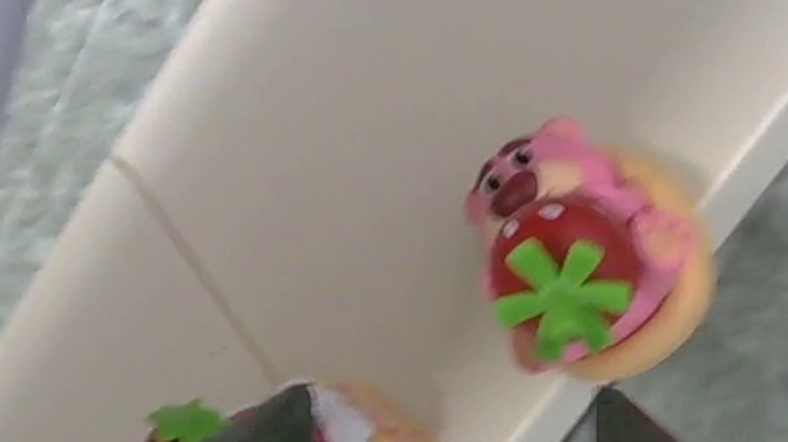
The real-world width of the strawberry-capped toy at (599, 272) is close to 52 mm.
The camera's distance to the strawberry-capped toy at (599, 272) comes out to 167 mm.
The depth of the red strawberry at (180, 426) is 185 mm.
